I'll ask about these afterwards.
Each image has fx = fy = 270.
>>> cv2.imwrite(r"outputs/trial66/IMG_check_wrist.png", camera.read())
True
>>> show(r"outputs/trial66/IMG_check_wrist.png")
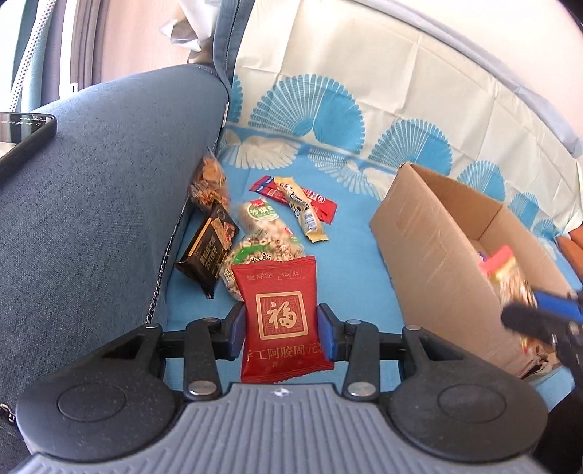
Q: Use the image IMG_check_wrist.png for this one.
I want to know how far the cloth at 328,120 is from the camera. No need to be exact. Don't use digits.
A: Five hundred sixty-five millimetres
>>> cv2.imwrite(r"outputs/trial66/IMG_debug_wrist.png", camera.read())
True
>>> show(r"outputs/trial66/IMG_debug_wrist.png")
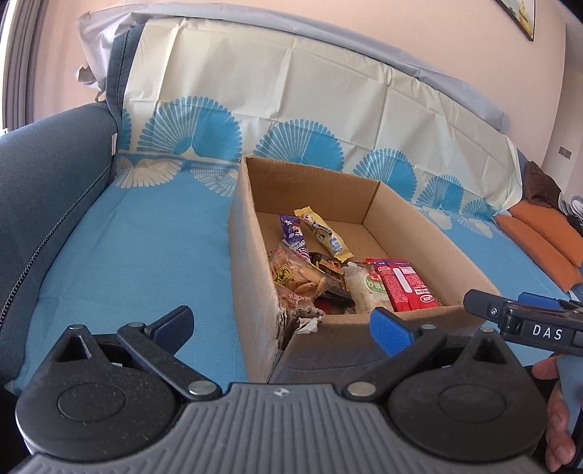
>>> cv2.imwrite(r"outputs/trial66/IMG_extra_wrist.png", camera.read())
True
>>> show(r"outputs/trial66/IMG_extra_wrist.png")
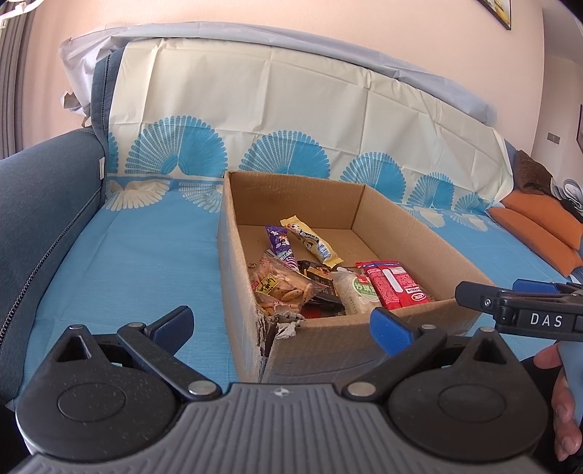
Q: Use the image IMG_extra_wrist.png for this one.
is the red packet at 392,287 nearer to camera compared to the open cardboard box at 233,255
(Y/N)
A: N
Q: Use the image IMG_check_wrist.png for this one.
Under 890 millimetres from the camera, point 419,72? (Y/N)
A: Y
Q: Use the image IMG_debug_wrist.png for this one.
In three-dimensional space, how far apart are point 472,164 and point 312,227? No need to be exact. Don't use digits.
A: Eight hundred ninety-seven millimetres
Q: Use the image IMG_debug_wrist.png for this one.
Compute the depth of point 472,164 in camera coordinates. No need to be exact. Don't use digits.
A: Eight hundred eighty millimetres
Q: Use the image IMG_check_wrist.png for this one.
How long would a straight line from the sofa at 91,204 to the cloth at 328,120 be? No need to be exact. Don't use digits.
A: Five hundred fifty-five millimetres
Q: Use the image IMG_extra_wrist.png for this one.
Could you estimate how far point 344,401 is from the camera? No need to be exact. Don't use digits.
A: Fifty-five millimetres
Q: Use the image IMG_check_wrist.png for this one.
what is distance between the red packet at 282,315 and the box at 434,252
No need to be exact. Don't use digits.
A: Two hundred eighteen millimetres
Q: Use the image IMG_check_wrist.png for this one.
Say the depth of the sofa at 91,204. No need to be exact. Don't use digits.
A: One hundred eighteen millimetres
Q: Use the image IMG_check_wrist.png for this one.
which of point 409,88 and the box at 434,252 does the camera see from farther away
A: Point 409,88
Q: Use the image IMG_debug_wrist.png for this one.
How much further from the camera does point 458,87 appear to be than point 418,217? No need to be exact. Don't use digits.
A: Three hundred eighty-one millimetres
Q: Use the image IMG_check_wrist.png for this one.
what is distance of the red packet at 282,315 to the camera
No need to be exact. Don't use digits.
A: One hundred forty-five millimetres
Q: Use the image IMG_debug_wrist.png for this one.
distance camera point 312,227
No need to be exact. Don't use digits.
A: Four hundred forty-eight millimetres
